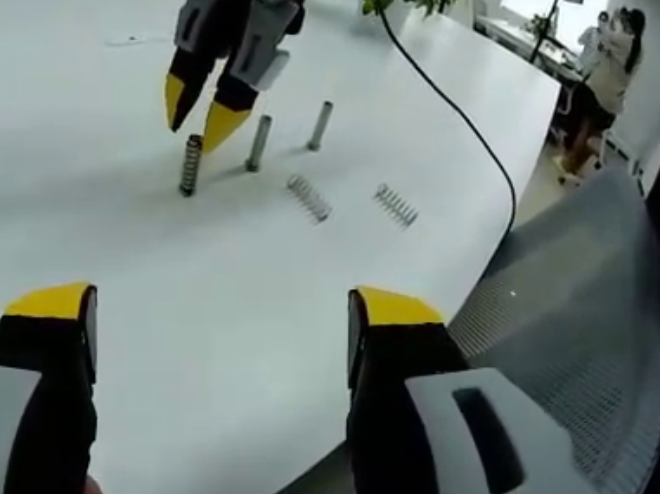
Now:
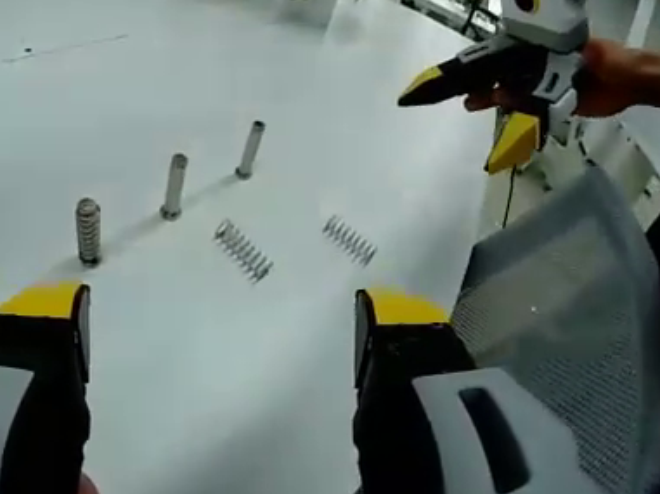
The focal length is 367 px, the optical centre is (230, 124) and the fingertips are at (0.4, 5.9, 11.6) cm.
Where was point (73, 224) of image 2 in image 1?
[181, 155]
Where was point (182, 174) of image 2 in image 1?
[266, 133]
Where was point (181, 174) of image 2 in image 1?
[265, 133]
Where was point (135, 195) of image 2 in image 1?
[223, 149]
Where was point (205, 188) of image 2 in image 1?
[280, 152]
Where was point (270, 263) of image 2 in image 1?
[330, 209]
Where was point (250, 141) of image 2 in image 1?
[320, 118]
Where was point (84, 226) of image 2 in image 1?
[190, 156]
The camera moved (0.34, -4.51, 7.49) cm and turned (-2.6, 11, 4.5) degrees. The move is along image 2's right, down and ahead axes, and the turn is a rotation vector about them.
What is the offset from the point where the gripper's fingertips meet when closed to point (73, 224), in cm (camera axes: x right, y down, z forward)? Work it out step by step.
Same point in image 1: (181, 155)
Lens distortion: too large to triangulate
Depth by eye ≈ 25.3 cm
Right of the camera ≈ -11.9 cm
Down from the camera ≈ 7.6 cm
Offset = (right, down, depth) - fingertips = (-11.9, 7.6, 25.3) - (0.4, 5.9, 11.6) = (-12.3, 1.7, 13.7) cm
Between the fingers? no
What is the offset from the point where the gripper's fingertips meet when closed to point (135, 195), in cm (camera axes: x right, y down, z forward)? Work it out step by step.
Same point in image 1: (223, 149)
Lens distortion: small
With the camera's turn undone = (223, 149) rotated by (2.6, -11, -4.5) degrees = (153, 136)
Shift in y = 136 - 195 = -59 px
Pixels from centre = 136 - 124 = 12 px
Depth = (focal length * move down - pixels from centre * move ahead) / shift = (367 * (-4.51) - 12 * 7.49) / (-59) = (-1655.17 - 89.88) / (-59) = -1745.05 / (-59) = 29.6 cm
Right of the camera ≈ -7.9 cm
Down from the camera ≈ 6.0 cm
Offset = (right, down, depth) - fingertips = (-7.9, 6.0, 29.6) - (0.4, 5.9, 11.6) = (-8.3, 0.1, 18.0) cm
Between the fingers? no
